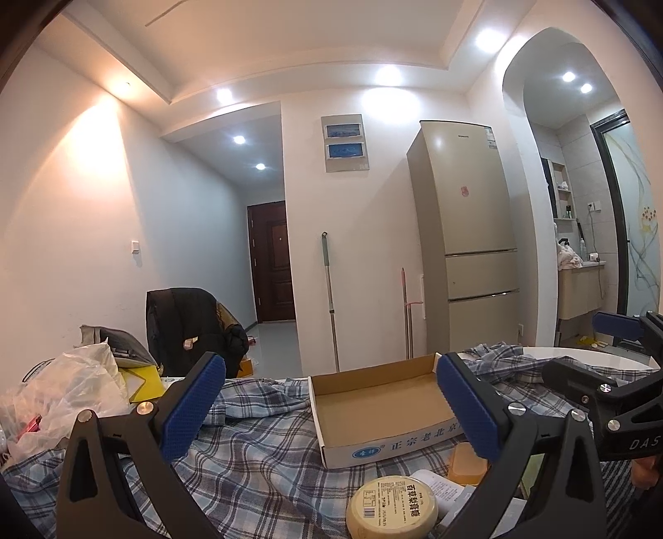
Q: distance camera the spot at pixel (x=303, y=221)
[1] 1.81 metres
[2] 3.55 metres
A: [1] 1.81 metres
Q: Going by depth from the camera, is the spot at pixel (x=185, y=229) the nearer one relative to the spot at pixel (x=511, y=99)?
[1] No
[2] Yes
A: [1] No
Q: What is the depth value of the spot at pixel (x=458, y=102)?
[1] 1.68 metres
[2] 7.04 metres
[3] 3.44 metres
A: [1] 1.68 metres
Q: Could you estimate how far the spot at pixel (x=251, y=143) is from the camera?
[1] 4.45 metres
[2] 2.59 metres
A: [2] 2.59 metres
Q: Need depth of the spot at pixel (x=361, y=141) from the camera.
[1] 1.75 metres
[2] 3.82 metres
A: [1] 1.75 metres
Q: Please compute the straight-line distance between the spot at pixel (x=458, y=102) and the spot at pixel (x=511, y=99).
[1] 0.29 metres
[2] 0.07 metres
[3] 0.58 metres
[4] 0.14 metres
A: [3] 0.58 metres
Q: What's the distance to the spot at pixel (x=520, y=136) from the camera position?
[1] 1.26 metres
[2] 1.95 metres
A: [1] 1.26 metres
Q: What's the straight distance from the spot at pixel (x=520, y=136) over to the spot at pixel (x=303, y=221)?
[1] 1.80 metres
[2] 2.54 metres
A: [1] 1.80 metres
